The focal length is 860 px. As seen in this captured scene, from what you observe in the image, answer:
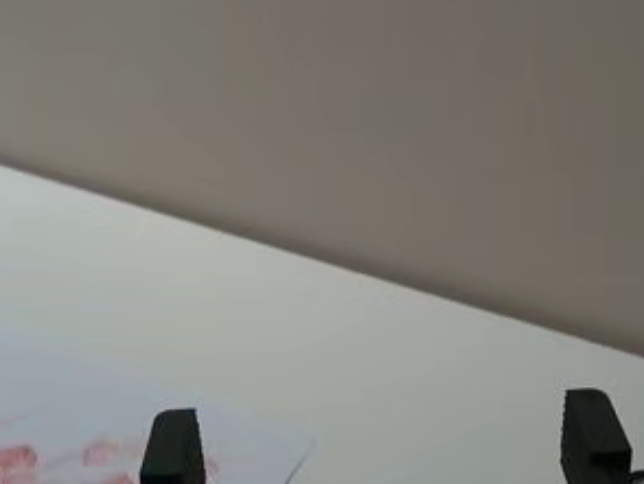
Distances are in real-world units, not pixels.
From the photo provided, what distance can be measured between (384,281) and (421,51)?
12.1cm

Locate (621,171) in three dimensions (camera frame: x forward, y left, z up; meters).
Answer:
(0.408, -0.144, 0.034)

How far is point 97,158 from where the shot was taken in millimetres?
529

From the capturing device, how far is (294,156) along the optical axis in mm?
475

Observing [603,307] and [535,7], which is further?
[603,307]

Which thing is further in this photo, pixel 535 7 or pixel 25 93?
pixel 25 93

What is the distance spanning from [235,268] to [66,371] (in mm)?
107

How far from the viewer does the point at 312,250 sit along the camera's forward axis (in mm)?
494

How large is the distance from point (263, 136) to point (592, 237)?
0.18m

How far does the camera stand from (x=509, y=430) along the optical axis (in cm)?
36.8

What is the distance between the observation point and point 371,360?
0.40m

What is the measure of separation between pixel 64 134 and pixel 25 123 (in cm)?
3.1

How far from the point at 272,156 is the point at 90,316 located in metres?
0.13

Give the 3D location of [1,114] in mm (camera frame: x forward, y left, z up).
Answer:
(549, 202, 81)

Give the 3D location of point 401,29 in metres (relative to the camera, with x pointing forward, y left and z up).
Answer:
(0.422, -0.040, 0.106)

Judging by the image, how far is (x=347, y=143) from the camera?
1.505 ft

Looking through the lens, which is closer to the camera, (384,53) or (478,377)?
(478,377)

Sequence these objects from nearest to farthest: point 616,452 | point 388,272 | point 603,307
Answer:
point 616,452 < point 603,307 < point 388,272

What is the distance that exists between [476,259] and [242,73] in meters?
0.16

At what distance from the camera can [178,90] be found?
488 millimetres

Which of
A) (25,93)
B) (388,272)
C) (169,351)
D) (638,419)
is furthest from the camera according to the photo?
(25,93)

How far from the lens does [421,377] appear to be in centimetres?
39.4

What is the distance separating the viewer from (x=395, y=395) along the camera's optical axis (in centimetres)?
38.4
